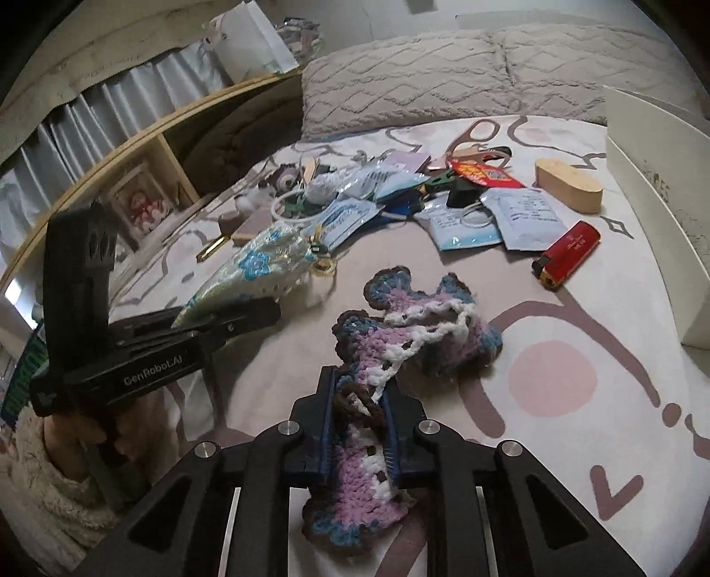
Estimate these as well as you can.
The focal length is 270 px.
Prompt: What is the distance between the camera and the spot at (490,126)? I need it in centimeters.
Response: around 35.7 centimeters

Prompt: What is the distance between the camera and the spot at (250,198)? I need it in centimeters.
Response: around 38.9 centimeters

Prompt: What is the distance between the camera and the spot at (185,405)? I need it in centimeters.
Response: around 16.5 centimeters

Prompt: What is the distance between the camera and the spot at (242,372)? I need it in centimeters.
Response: around 17.3 centimeters

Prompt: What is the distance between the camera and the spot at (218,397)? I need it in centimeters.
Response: around 16.2 centimeters

